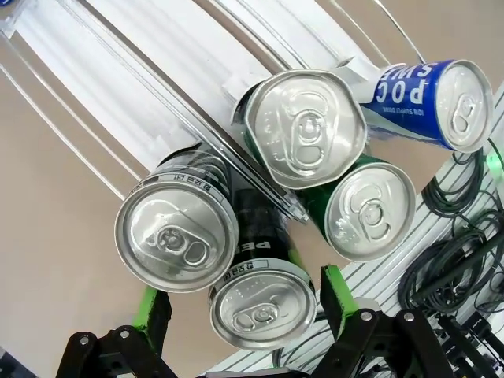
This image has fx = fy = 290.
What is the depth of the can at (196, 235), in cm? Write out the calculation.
True size: about 5.2 cm
Edge pixels: (142, 181), (228, 267)
Size in pixels = sqrt((228 - 142)^2 + (267 - 181)^2) = 122 px
Distance = focal length * true size / size in pixels = 290 * 5.2 / 122 = 12.4 cm
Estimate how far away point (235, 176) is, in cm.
24.9
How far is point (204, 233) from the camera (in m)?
0.116
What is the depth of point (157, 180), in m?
0.111
